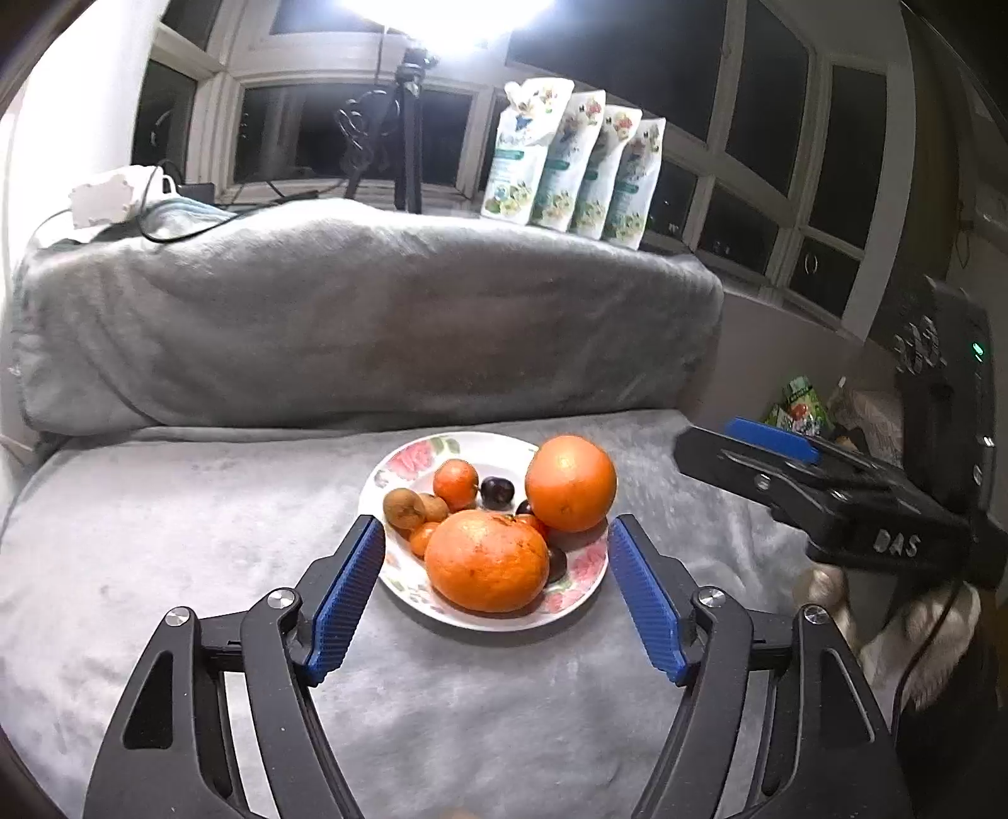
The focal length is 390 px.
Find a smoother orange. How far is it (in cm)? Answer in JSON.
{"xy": [568, 479], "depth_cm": 24.0}
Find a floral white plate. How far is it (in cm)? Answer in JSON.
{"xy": [502, 456], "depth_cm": 32.9}
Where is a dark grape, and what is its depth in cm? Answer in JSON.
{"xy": [498, 490], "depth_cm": 29.6}
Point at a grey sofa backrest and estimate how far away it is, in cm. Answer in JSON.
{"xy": [299, 314], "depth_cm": 27.0}
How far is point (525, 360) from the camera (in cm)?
38.6
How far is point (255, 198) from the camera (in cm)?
74.9
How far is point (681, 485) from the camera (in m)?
0.369
